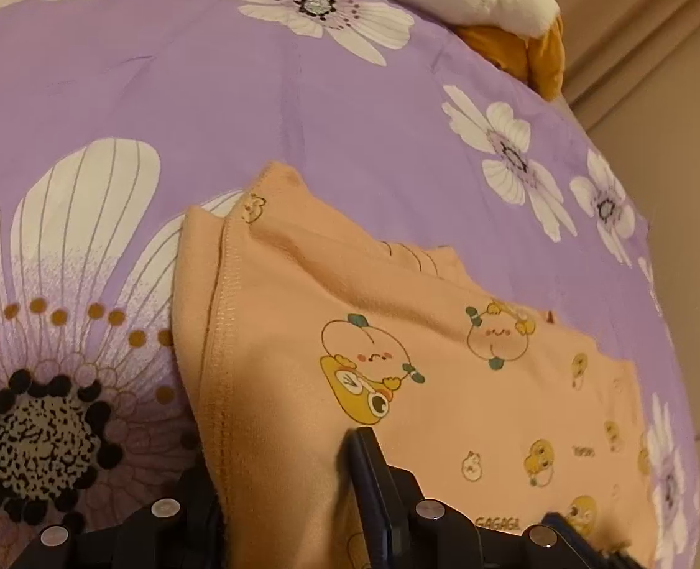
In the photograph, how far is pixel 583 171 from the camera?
0.557 metres

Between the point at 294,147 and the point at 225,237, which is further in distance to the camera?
the point at 294,147

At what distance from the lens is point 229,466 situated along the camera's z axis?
0.086 meters

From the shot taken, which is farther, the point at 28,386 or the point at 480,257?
the point at 480,257

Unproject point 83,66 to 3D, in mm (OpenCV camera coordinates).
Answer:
(-149, -139, 160)

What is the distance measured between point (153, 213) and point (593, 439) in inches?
11.13

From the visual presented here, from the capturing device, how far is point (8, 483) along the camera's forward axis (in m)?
0.062

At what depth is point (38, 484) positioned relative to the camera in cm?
6.8

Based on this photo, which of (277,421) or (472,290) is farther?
(472,290)

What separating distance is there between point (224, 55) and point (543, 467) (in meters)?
0.326

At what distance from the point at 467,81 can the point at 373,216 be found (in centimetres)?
38.9

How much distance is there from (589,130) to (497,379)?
5.311 ft

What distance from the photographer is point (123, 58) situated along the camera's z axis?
181 millimetres

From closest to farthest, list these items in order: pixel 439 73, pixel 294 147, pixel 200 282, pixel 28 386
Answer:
pixel 28 386 → pixel 200 282 → pixel 294 147 → pixel 439 73

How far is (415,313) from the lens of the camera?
16.3 centimetres

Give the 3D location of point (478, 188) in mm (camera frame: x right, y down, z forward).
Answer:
(110, -84, 310)

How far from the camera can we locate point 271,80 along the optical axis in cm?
23.8

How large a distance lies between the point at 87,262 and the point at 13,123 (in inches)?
3.96

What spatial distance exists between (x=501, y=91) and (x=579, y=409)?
0.450 metres

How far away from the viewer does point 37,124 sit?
0.412 ft

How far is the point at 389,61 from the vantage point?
39.2cm

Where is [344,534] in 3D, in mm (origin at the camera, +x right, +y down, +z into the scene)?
(0, 69, 90)

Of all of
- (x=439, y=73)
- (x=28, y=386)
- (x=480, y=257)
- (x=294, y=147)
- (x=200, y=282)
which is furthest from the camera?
(x=439, y=73)
